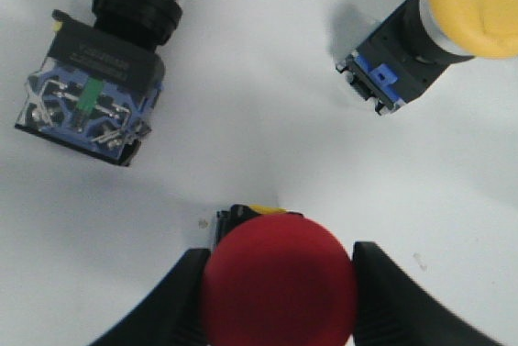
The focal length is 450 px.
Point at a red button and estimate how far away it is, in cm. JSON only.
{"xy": [278, 310], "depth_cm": 9.6}
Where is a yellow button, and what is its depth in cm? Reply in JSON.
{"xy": [487, 4], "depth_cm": 12.7}
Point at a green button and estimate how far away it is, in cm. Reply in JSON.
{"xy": [109, 69], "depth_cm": 15.9}
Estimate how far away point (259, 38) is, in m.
0.205
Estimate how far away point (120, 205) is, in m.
0.187
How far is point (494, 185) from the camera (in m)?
0.221
